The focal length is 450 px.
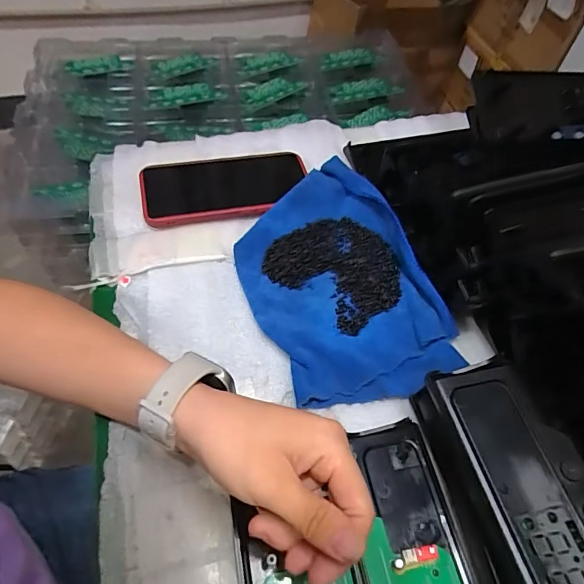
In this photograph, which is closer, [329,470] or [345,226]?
[329,470]

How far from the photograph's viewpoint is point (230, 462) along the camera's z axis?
0.763ft

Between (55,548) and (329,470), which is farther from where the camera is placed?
(55,548)

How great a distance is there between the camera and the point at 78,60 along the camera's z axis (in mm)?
778

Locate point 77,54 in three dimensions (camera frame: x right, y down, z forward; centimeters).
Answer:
(-37.7, -41.6, 78.8)

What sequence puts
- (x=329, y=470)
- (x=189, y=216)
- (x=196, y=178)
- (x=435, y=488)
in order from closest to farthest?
(x=329, y=470) → (x=435, y=488) → (x=189, y=216) → (x=196, y=178)

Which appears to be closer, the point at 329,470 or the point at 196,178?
the point at 329,470

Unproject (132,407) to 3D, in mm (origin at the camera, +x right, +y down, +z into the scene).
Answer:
(-96, 69, 270)

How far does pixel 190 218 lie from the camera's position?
1.362 feet

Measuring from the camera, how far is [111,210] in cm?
42.7

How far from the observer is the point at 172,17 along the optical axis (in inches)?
56.92

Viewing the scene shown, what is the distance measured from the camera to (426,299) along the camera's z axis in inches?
14.83

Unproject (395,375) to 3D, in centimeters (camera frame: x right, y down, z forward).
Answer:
(7.9, 6.4, 34.3)

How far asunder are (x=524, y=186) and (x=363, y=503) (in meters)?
0.242

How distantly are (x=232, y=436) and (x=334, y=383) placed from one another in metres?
0.119

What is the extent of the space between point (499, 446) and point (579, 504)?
47mm

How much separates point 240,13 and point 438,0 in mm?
657

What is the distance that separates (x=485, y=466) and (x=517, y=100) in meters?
0.268

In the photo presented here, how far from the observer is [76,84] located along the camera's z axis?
29.64 inches

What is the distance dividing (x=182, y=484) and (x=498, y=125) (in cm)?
34.5

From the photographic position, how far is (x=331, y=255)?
40.9 cm

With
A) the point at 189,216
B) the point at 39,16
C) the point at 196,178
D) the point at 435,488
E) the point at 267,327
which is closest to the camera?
the point at 435,488

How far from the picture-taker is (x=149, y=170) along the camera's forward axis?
0.446 metres
